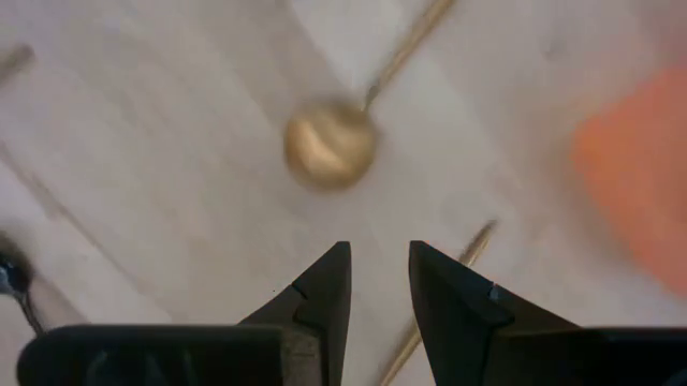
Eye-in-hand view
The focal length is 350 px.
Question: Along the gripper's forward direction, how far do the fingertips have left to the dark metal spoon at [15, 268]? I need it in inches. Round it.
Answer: 4 in

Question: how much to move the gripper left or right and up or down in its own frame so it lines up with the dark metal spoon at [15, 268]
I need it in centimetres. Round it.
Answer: 23 cm to the left and 7 cm down

